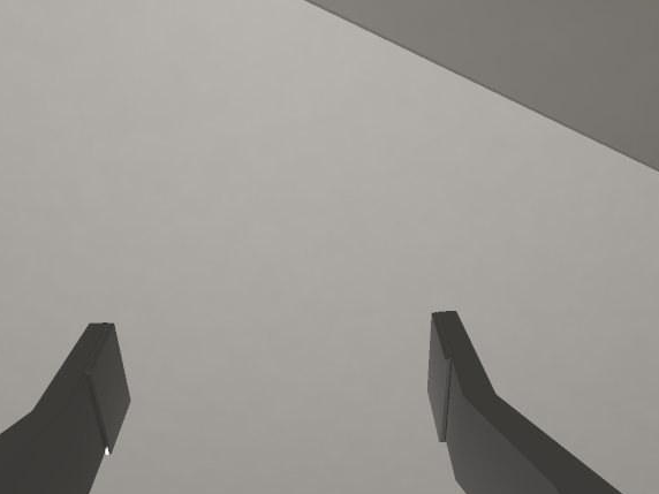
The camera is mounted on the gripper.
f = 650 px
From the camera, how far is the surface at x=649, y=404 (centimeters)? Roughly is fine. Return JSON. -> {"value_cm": 177}
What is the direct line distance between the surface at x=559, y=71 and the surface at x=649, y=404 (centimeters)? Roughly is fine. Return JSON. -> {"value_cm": 164}
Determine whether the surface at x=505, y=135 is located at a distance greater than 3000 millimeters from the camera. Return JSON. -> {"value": false}
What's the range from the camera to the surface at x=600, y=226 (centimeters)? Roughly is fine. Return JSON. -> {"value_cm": 149}
